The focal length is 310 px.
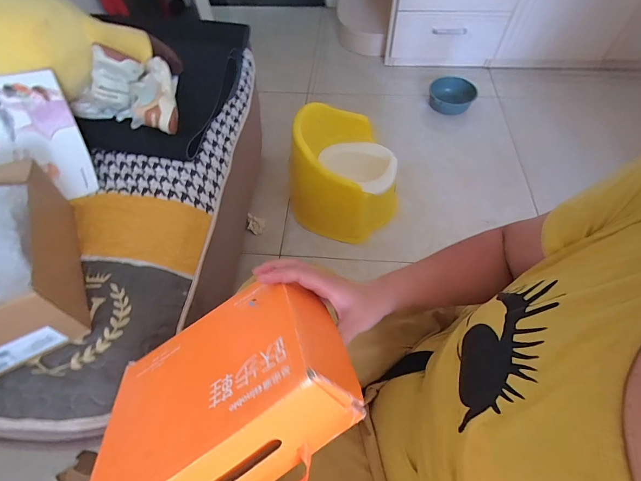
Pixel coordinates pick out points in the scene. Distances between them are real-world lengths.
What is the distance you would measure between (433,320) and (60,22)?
2.616 feet

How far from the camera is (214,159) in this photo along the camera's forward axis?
2.097ft

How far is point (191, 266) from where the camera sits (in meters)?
0.52

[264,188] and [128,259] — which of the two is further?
[264,188]

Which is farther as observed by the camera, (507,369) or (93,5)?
(93,5)

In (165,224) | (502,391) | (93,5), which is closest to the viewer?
(502,391)

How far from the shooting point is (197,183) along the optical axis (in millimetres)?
594

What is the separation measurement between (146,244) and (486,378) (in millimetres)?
489

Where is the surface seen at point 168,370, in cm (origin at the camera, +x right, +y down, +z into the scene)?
(-15.3, 13.1, 31.5)

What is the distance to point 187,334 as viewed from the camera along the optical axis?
34.3 centimetres

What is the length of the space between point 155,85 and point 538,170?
162.5 cm

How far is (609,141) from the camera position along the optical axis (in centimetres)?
141.7

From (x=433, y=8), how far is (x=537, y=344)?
4.991 feet

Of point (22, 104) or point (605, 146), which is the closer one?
point (22, 104)

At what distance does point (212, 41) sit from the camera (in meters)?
0.73

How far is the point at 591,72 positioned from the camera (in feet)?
4.54

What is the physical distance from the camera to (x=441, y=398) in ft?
1.01

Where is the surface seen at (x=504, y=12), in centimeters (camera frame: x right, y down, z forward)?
(75.4, -93.2, 126.1)

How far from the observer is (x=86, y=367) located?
1.252 ft

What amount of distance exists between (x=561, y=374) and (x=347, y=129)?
0.85 metres

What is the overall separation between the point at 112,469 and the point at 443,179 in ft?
3.88

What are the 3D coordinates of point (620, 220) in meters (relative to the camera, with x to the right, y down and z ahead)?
(0.213, -0.014, 0.218)

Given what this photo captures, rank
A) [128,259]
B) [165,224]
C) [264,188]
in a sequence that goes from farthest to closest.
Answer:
[264,188]
[165,224]
[128,259]
